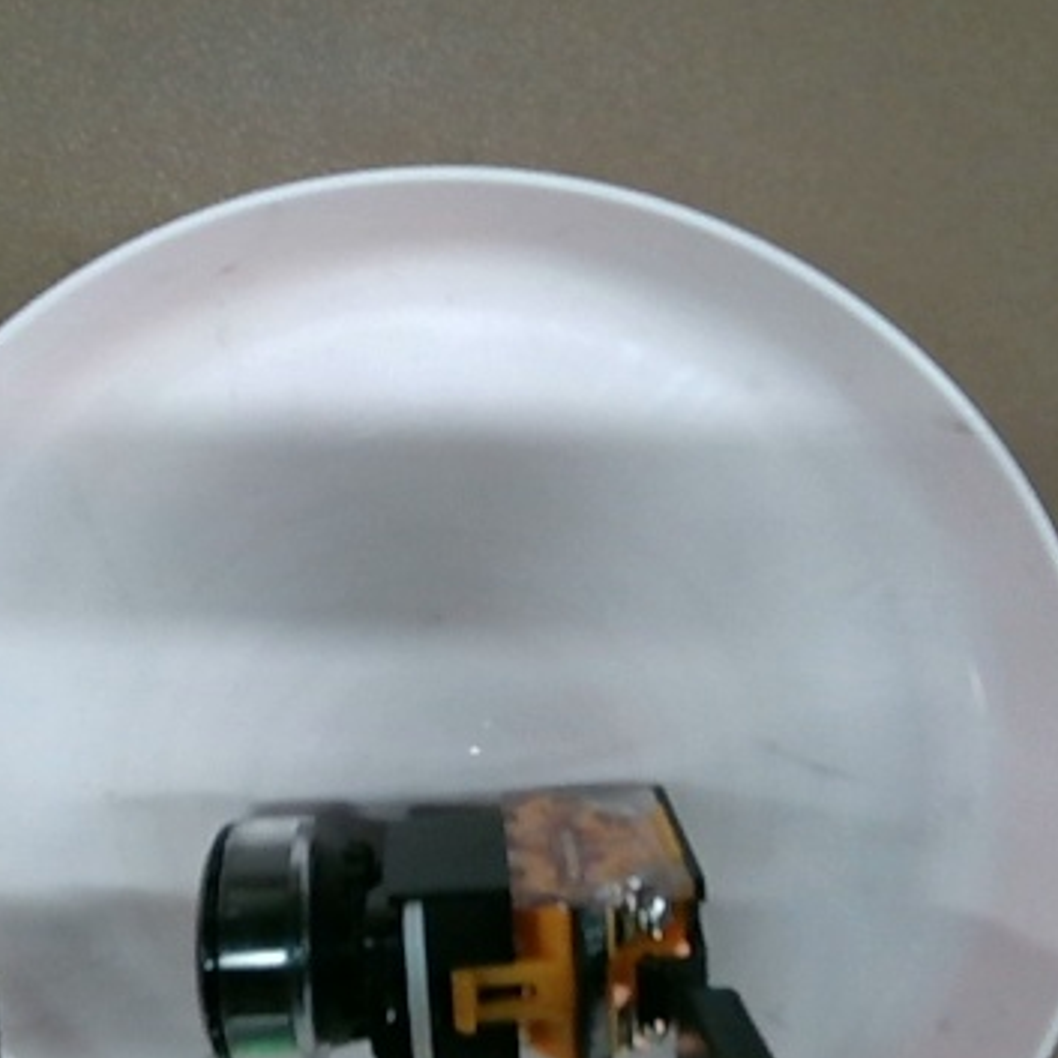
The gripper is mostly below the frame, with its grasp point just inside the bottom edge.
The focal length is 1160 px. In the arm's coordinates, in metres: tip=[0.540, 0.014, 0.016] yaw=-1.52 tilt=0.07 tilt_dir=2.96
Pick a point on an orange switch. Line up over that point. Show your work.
Orange switch: at (448, 942)
Spot straight below the gripper: (347, 1014)
Offset right in the image: about 0.014 m
Offset up in the image: about 0.016 m
Image right, in the arm's axes = (cos(yaw), sin(yaw)) = (cos(-1.52), sin(-1.52)) = (0.051, -0.999)
Image up, in the arm's axes = (-sin(yaw), cos(yaw)) = (0.999, 0.051)
Move = offset right * image right + offset up * image up = 0.014 * (0.051, -0.999) + 0.016 * (0.999, 0.051) = (0.017, -0.013) m
Target = tip + move = (0.540, 0.014) + (0.017, -0.013) = (0.557, 0.001) m
Distance to move = sqrt(0.017^2 + (-0.013)^2) = 0.021 m
Lined up before the move (within 0.02 m)? 0.021 >= 0.02, so no
